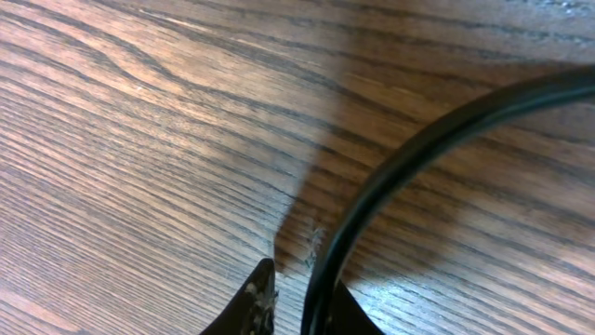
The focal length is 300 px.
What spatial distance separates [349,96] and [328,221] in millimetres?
37

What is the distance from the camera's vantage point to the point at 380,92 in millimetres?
70

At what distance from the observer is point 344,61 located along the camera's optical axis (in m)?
0.070

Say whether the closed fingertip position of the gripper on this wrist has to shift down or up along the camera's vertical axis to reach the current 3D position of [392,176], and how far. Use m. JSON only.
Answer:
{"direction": "up", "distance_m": 0.032}

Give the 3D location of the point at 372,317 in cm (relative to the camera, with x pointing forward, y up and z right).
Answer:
(9.7, -4.8, 2.4)

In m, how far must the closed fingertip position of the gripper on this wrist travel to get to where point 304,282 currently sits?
0.007

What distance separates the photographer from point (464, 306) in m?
0.085

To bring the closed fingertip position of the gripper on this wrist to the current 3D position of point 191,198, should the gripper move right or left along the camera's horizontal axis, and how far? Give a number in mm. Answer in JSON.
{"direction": "left", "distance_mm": 35}

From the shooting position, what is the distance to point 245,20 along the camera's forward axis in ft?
0.241

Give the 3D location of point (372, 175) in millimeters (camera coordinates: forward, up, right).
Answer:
(79, -2, 19)

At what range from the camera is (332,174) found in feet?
0.269

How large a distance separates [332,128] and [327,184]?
1.6 cm

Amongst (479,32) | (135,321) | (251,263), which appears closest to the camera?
(479,32)

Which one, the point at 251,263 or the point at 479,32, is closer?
the point at 479,32

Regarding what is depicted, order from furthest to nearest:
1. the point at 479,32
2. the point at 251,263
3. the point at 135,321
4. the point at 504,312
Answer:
1. the point at 135,321
2. the point at 251,263
3. the point at 504,312
4. the point at 479,32

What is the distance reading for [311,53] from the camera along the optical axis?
7.2 centimetres

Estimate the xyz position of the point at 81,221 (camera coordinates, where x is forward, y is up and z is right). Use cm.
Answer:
(12.5, -2.2, -9.1)

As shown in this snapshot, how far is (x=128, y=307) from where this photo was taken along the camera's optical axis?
13.9cm

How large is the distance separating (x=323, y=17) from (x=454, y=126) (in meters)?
0.038

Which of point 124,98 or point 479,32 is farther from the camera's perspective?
point 124,98

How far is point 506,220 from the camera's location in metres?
0.072

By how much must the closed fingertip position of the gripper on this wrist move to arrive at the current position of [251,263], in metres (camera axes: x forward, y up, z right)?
(0.009, 0.001, -0.015)

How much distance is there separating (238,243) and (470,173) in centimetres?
7.3

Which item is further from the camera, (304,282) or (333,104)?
(304,282)

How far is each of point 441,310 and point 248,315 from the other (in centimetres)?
6.0

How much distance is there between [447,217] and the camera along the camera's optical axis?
0.252ft

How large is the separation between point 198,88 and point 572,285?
10.9 cm
